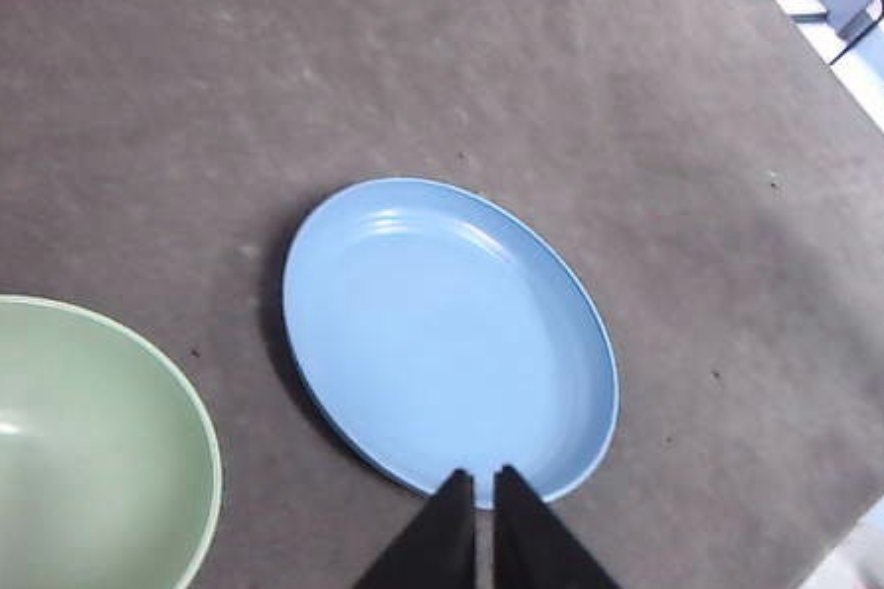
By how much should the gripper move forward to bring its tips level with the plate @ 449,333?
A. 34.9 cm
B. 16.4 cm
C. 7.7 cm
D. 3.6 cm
A
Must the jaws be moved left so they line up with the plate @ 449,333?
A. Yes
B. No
A
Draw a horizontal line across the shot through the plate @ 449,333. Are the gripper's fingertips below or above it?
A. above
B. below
B
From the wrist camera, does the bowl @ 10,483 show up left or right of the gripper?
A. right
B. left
B
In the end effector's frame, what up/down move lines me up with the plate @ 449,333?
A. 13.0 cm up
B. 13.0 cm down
B
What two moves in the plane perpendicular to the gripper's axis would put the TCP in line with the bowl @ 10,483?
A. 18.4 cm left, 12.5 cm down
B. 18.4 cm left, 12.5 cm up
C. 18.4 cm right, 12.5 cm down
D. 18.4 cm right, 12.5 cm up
A
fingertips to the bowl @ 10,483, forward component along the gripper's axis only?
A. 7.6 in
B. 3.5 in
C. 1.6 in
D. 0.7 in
A
